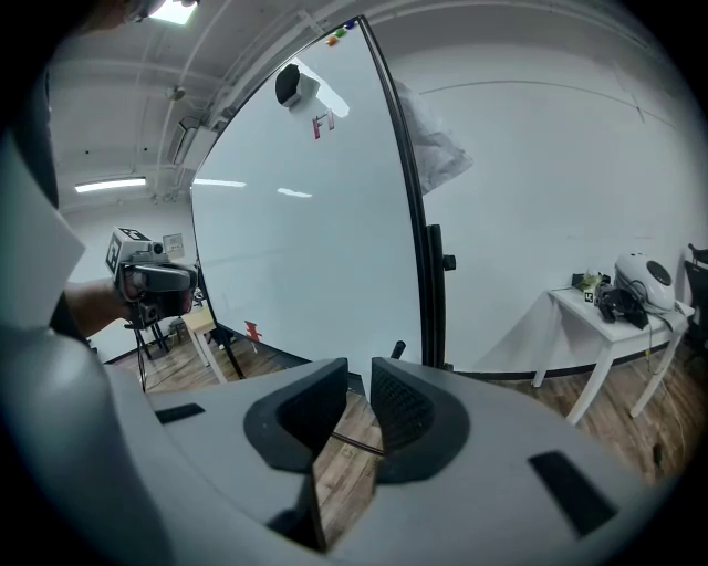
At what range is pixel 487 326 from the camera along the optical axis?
40.11 inches

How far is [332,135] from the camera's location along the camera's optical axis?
0.258 m

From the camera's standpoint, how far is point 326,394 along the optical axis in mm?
78

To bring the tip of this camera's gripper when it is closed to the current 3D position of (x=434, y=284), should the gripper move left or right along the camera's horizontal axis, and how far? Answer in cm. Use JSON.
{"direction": "right", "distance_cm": 12.2}

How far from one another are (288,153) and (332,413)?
1.507ft

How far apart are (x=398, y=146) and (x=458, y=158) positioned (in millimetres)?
100

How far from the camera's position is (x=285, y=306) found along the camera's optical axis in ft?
1.445

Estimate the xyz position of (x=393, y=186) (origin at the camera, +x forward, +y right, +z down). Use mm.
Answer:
(241, 56, -149)

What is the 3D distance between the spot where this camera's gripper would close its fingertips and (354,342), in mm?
263

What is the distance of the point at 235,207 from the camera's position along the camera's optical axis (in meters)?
0.462

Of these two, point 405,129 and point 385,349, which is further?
point 385,349

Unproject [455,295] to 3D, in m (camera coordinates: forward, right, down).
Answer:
(1.087, 0.694, 0.111)

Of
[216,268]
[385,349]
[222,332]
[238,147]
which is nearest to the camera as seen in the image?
[385,349]

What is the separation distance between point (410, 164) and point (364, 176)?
0.262ft

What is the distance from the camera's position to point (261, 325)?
0.544 metres

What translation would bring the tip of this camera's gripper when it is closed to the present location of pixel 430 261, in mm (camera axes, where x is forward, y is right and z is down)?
(127, 115, -81)

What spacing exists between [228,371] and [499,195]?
303.1cm

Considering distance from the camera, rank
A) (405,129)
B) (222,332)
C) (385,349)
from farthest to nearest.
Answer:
1. (222,332)
2. (385,349)
3. (405,129)

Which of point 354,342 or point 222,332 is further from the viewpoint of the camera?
point 222,332

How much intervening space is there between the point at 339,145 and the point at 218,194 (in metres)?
0.590

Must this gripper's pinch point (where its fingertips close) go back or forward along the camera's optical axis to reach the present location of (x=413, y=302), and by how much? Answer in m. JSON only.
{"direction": "forward", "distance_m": 0.168}

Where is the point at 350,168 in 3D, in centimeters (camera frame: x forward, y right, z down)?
(26.4, -1.3, -19.8)

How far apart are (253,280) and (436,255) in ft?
1.722

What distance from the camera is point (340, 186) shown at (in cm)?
28.1

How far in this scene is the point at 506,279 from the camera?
88.6cm

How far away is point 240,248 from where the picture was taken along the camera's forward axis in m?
0.493

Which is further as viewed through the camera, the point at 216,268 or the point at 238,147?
the point at 216,268
